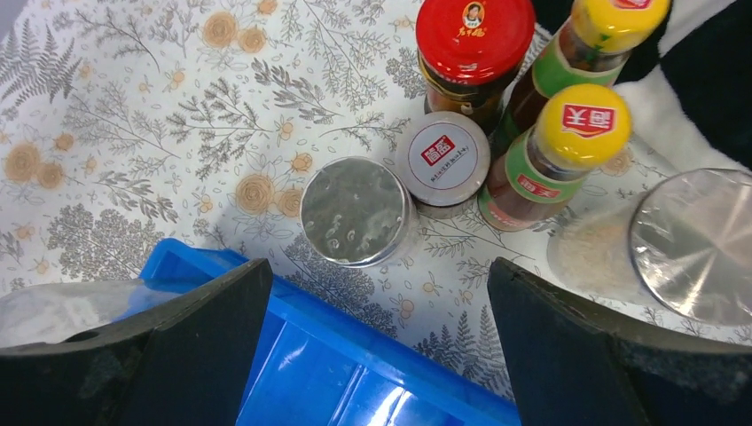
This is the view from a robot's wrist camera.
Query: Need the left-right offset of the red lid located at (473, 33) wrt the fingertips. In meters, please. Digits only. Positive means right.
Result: 0.053
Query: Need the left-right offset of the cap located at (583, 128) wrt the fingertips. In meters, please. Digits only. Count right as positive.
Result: 0.078
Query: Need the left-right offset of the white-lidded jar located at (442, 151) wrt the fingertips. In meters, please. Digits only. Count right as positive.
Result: 0.041
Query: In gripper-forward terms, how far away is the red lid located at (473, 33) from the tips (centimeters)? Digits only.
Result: 13.3
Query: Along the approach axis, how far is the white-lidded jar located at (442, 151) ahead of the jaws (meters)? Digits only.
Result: 0.110
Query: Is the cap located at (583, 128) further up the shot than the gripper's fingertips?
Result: yes
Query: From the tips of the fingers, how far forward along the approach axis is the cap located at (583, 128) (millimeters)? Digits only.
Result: 37
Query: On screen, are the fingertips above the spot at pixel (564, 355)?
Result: yes
